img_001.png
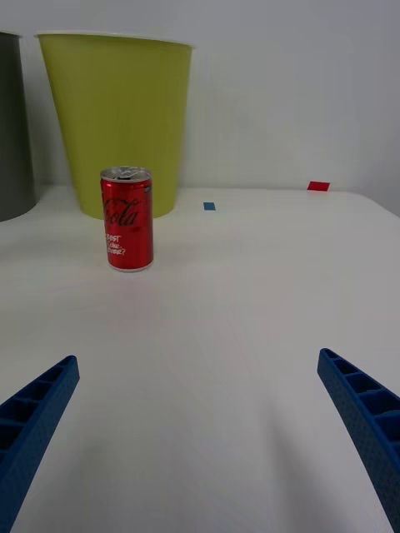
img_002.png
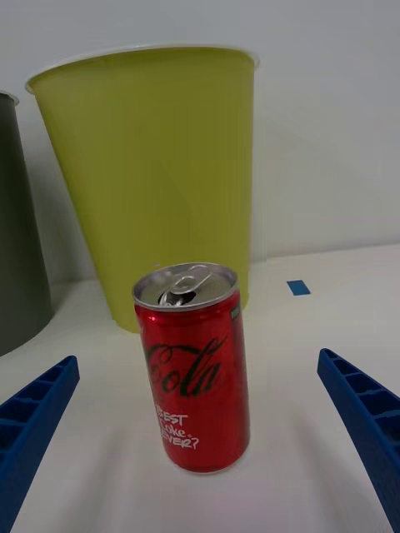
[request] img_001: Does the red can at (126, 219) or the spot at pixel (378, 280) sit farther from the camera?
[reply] My answer is the spot at pixel (378, 280).
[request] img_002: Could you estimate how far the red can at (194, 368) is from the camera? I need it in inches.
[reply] Around 6 in.
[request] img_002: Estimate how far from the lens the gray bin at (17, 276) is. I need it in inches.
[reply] I'd say 12 in.
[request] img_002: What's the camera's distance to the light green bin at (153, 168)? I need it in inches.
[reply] About 10 in from the camera.
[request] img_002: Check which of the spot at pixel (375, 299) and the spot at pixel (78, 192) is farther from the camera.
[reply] The spot at pixel (375, 299) is further.
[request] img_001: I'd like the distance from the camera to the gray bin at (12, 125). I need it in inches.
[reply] Maybe 17 in.
